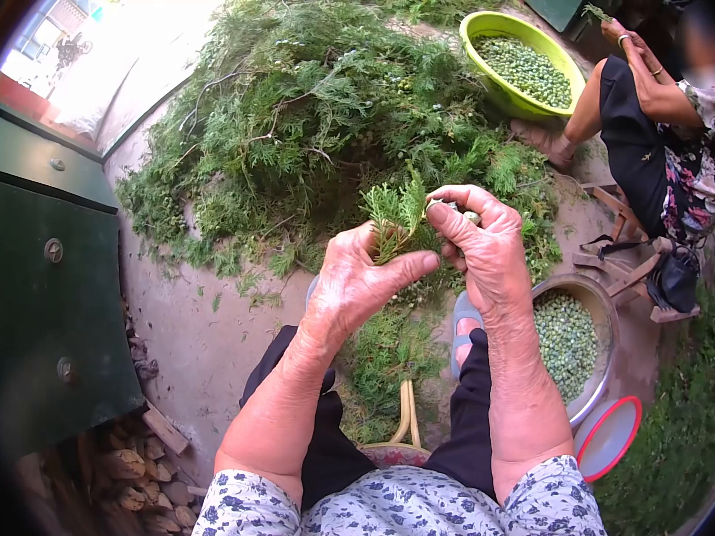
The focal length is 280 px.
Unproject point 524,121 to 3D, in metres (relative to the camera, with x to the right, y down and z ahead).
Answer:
(0.512, -0.454, 0.643)

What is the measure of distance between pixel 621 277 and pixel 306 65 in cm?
97.0

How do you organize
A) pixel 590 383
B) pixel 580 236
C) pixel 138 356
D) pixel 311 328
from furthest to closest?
1. pixel 138 356
2. pixel 580 236
3. pixel 590 383
4. pixel 311 328

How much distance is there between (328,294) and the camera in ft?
0.71

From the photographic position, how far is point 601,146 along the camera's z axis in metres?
0.67

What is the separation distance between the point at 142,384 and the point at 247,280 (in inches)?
26.17

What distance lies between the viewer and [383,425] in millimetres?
660

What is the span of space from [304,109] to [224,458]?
1.871 ft

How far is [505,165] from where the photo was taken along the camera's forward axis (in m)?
0.61

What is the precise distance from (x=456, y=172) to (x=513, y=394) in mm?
501

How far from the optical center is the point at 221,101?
50.1cm

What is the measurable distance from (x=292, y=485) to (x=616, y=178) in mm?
913

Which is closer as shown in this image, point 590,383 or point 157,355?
point 590,383

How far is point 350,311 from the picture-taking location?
21.0 cm

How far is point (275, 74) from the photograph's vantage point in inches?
16.49

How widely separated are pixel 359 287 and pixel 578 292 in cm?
73.5

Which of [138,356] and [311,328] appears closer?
[311,328]

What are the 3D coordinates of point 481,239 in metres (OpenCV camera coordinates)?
(0.094, -0.022, 0.193)

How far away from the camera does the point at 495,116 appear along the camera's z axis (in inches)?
26.12

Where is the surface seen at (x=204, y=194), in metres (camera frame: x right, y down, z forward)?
(-0.484, -0.230, 0.747)

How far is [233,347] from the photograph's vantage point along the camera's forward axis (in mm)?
748

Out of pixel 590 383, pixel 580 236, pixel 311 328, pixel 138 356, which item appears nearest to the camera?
pixel 311 328

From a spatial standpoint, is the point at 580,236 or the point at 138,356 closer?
the point at 580,236
